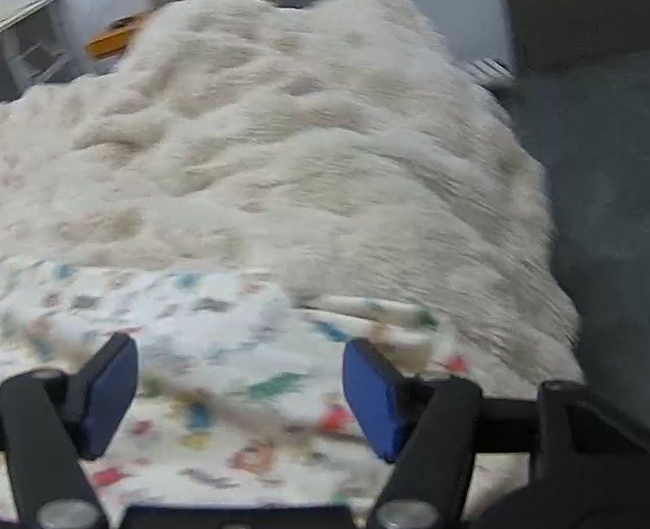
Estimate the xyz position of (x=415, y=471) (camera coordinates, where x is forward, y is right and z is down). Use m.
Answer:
(0.071, 0.012, 0.026)

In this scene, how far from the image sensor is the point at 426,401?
3.87 inches

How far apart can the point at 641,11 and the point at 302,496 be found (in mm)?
2338

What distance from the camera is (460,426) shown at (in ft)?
0.267

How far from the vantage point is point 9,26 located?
189.6 centimetres

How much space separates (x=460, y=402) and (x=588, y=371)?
1069 mm

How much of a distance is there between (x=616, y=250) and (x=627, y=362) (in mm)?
346

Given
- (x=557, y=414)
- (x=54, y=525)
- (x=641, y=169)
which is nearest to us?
(x=54, y=525)

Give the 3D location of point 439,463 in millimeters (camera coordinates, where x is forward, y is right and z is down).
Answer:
(72, 16, 26)

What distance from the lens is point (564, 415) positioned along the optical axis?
0.275ft

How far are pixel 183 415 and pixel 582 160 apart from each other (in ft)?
5.272

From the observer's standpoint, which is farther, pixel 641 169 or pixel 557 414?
pixel 641 169

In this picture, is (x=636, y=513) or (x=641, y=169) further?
(x=641, y=169)

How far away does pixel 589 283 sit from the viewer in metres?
1.196

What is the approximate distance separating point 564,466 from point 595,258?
1.323m

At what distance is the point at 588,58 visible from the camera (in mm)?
2028

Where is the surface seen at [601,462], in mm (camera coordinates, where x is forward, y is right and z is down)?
(69, 38, 27)

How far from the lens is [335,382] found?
0.767ft

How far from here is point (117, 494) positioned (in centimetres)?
20.2

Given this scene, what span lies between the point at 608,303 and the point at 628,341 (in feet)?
0.380

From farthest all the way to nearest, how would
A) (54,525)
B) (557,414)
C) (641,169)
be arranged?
(641,169)
(557,414)
(54,525)

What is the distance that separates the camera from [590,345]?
1.067m
